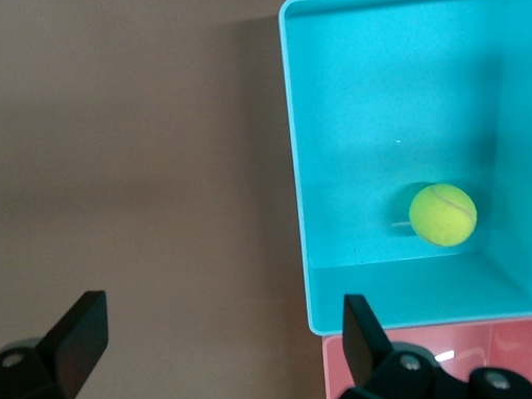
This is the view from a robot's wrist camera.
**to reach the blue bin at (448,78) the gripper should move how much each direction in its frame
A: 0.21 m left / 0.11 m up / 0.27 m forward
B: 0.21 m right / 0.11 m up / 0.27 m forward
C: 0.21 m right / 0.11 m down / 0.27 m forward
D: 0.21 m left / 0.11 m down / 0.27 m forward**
B

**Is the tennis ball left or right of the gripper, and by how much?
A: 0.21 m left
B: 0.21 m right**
B

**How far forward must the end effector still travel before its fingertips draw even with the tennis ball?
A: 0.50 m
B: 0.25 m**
B

